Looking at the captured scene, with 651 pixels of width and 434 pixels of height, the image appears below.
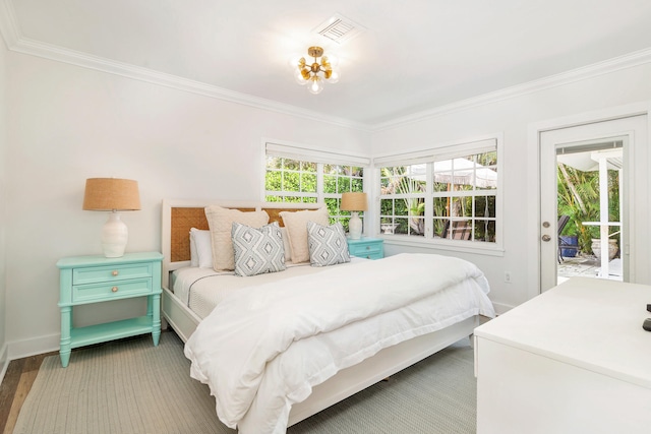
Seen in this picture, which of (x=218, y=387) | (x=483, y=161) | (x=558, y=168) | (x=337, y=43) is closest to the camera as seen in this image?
(x=218, y=387)

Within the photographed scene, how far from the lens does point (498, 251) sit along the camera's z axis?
136 inches

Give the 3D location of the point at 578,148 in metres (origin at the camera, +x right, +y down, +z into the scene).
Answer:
(2.36, -0.64, 2.97)

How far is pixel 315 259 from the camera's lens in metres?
2.96

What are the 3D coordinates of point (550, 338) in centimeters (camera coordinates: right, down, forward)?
(66, 36, 93)

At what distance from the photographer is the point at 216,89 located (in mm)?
3297

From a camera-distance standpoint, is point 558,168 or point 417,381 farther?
point 558,168

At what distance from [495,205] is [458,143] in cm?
84

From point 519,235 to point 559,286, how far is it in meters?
1.93

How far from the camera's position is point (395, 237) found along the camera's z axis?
4.52 meters

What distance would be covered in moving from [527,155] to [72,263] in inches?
161

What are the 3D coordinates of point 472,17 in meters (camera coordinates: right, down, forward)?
(0.97, -1.32, 2.11)

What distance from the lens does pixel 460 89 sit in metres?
3.34

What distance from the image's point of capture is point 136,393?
196cm

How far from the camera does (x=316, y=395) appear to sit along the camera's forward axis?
5.15 ft

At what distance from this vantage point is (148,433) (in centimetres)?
161

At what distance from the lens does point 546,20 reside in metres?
2.14

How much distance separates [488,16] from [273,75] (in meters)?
1.80

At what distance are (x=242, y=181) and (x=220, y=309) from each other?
2.06 metres

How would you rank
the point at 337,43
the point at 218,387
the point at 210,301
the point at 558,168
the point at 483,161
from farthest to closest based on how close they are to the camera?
the point at 483,161, the point at 558,168, the point at 337,43, the point at 210,301, the point at 218,387

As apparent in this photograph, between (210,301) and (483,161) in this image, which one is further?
(483,161)

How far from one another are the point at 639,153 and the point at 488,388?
2.87 meters

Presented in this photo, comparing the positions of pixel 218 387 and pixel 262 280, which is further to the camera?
pixel 262 280
